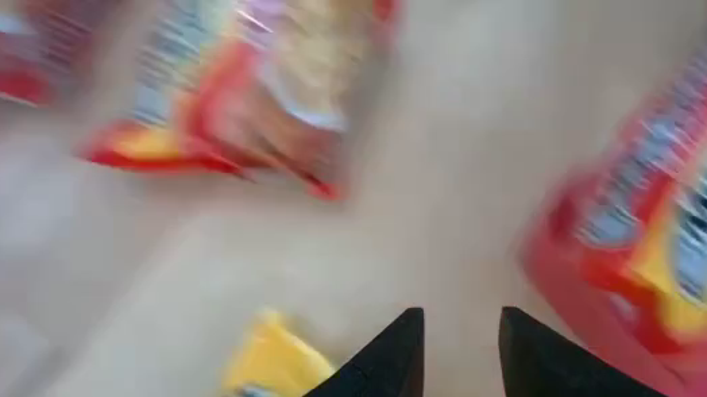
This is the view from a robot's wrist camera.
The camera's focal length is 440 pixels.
TCP to the red Maruchan packet near column 677, row 230, side/vertical/depth components?
Answer:
right by 63 mm / up by 18 mm / forward by 21 mm
